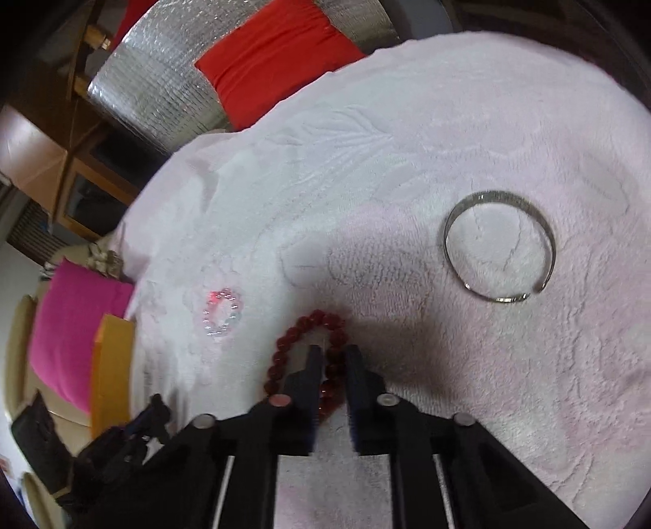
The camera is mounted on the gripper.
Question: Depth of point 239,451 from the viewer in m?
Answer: 0.053 m

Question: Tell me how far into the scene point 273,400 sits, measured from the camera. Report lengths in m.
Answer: 0.078 m

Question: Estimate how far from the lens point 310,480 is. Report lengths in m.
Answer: 0.106 m

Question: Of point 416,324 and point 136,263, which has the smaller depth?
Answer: point 416,324

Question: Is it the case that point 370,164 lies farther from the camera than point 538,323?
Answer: yes

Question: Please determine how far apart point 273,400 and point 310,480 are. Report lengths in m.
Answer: 0.074 m

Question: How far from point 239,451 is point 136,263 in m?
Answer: 0.682 m

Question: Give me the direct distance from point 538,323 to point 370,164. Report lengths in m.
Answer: 0.152 m

